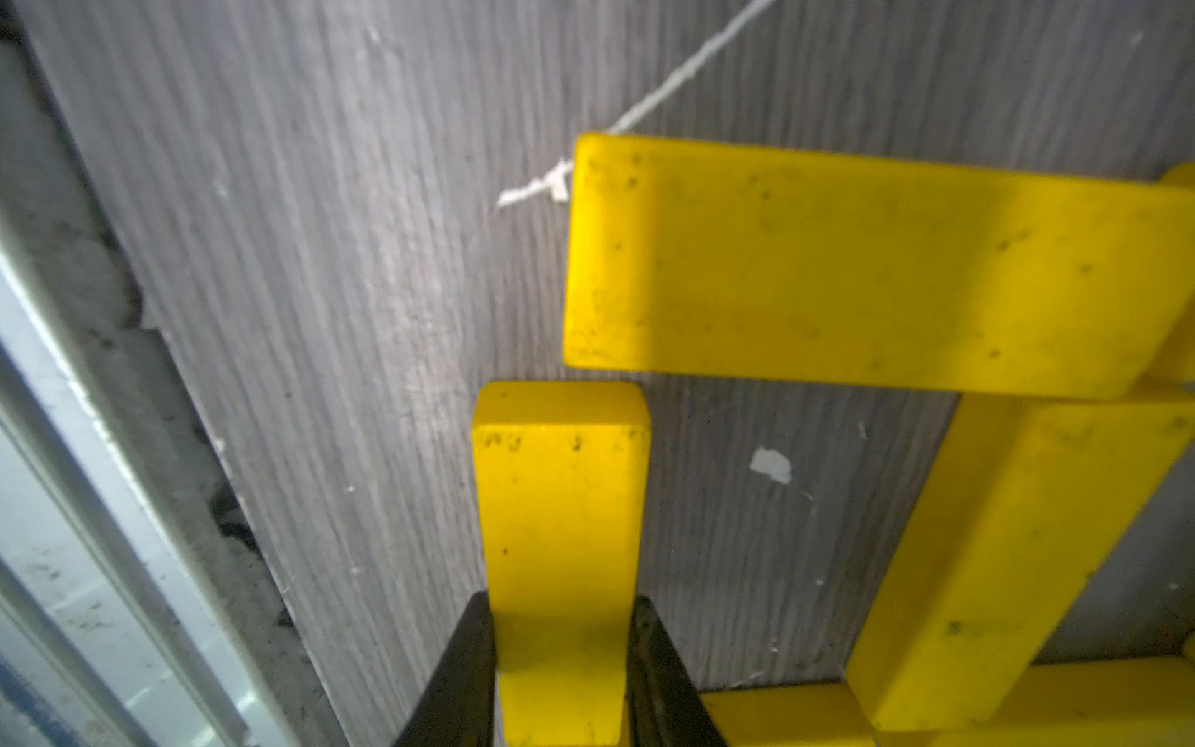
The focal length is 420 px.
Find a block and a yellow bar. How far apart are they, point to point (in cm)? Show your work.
Block: pixel (1047, 473), depth ≈ 7.1 cm
Yellow bar: pixel (562, 439), depth ≈ 6.7 cm
Gap across the image ≈ 8.3 cm
Depth gap = 7.1 − 6.7 = 0.4 cm
Total distance = √(gap across the image² + depth gap²) = √(8.3² + 0.4²) = 8.3 cm
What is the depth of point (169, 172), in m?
0.06
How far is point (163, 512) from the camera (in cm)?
9.1
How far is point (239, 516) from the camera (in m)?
0.10
